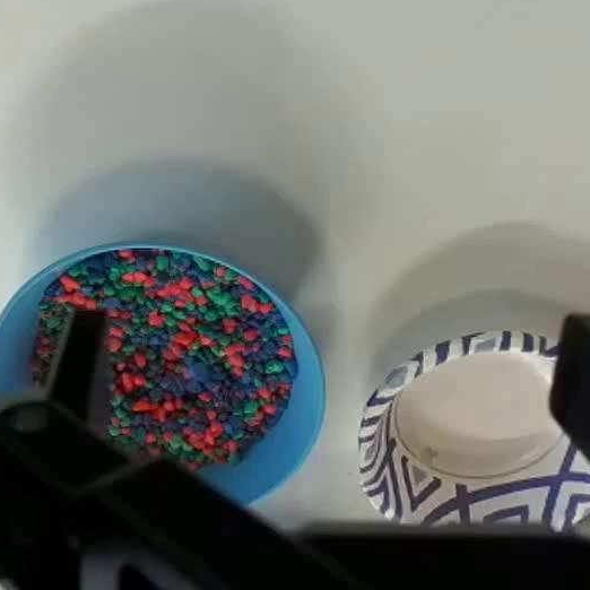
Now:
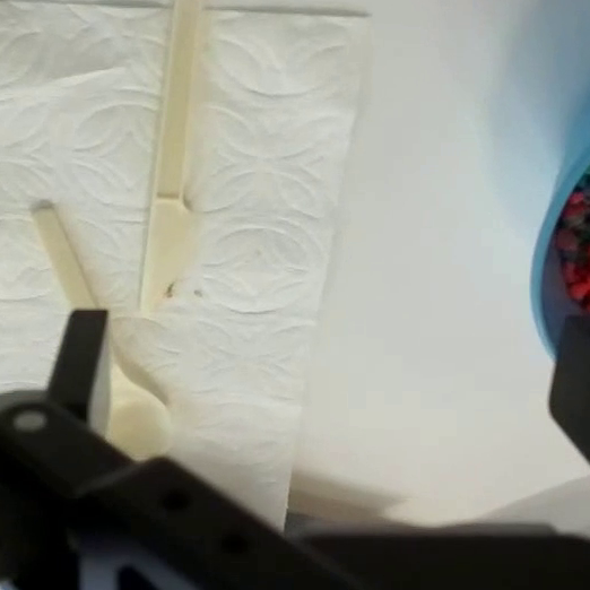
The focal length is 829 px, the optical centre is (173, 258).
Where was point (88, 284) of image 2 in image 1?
out of view
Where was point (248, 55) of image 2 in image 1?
out of view
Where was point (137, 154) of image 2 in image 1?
out of view
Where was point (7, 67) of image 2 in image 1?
out of view
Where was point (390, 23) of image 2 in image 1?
out of view
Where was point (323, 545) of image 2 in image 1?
on the gripper
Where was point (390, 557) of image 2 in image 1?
on the gripper
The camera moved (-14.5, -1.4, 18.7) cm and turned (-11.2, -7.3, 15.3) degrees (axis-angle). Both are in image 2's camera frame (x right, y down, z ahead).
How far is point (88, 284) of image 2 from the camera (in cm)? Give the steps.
Same point in image 1: out of view, so can't triangulate
Depth ≈ 35.0 cm
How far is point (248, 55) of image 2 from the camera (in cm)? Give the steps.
Same point in image 1: out of view, so can't triangulate
Depth ≈ 28.3 cm
